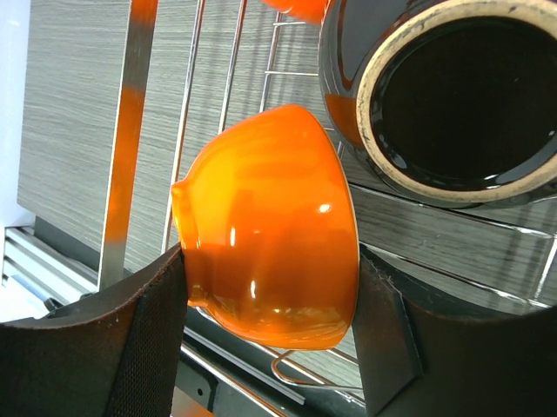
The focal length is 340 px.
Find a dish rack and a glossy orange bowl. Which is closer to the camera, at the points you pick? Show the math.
Dish rack: pixel (316, 381), depth ~ 24.3 cm
Glossy orange bowl: pixel (264, 210), depth ~ 12.0 cm
Depths: 12.0 < 24.3
Closer to the camera: glossy orange bowl
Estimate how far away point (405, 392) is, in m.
0.088
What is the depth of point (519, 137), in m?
0.080
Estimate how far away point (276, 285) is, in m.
0.121
